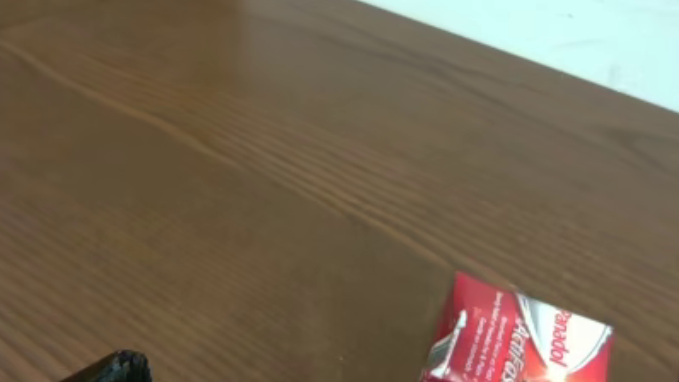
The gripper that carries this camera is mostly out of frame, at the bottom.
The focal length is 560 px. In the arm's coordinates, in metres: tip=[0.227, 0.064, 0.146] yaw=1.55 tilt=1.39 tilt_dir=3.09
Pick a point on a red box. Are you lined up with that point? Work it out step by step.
Red box: at (514, 376)
Spot straight below the gripper: below the image
Gap right in the image ≈ 0.074 m
Gap up in the image ≈ 0.092 m
Image right, in the arm's axes = (cos(yaw), sin(yaw)) = (cos(1.55), sin(1.55)) = (0.021, 1.000)
Image up, in the arm's axes = (-sin(yaw), cos(yaw)) = (-1.000, 0.021)
Move = gap right · image right + gap up · image up = 0.074 · (0.021, 1.000) + 0.092 · (-1.000, 0.021) = (-0.090, 0.076) m
Target = tip + move = (0.227, 0.064) + (-0.090, 0.076) = (0.137, 0.140) m
Length of the move = √((-0.090)² + 0.076²) = 0.118 m
Lined up (within 0.02 m)? 0.118 ≥ 0.02, so no
